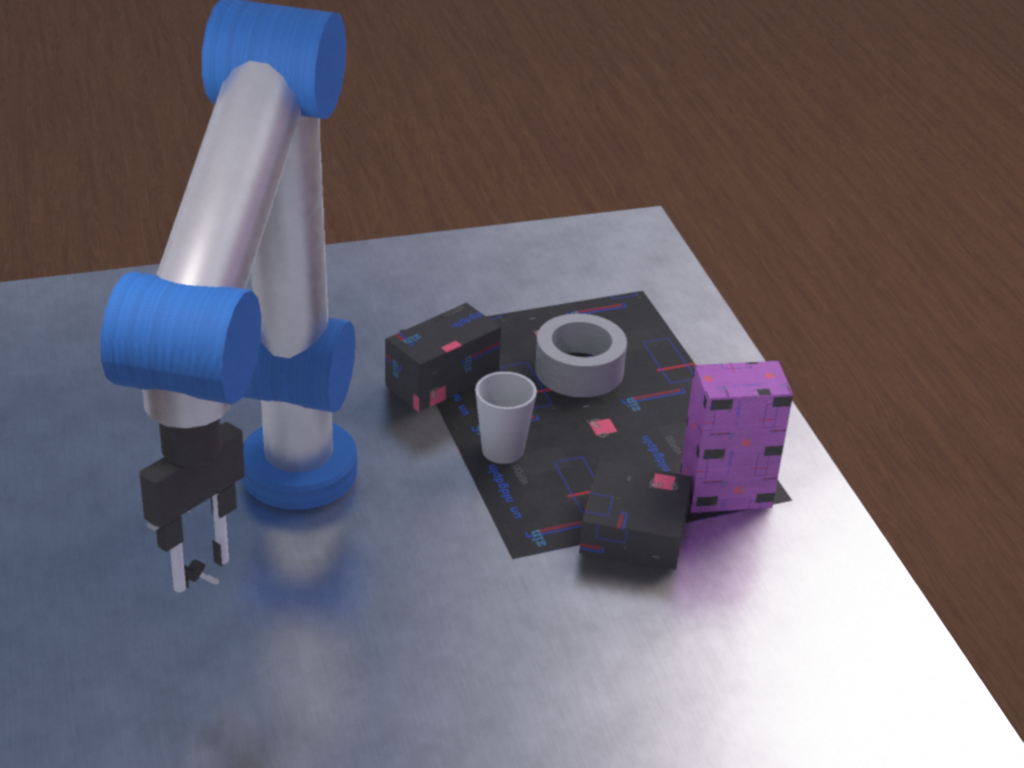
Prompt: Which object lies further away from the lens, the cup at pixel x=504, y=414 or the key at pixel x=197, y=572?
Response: cup

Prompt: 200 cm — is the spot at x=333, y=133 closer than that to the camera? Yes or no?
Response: no

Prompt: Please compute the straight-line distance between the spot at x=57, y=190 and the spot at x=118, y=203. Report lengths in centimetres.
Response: 15

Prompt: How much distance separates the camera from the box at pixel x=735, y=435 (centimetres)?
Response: 181

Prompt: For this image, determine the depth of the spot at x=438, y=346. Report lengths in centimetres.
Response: 198

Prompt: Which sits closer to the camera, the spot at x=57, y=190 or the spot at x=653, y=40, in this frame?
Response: spot at x=57, y=190

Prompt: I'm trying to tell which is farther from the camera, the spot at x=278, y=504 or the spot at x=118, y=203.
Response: spot at x=118, y=203

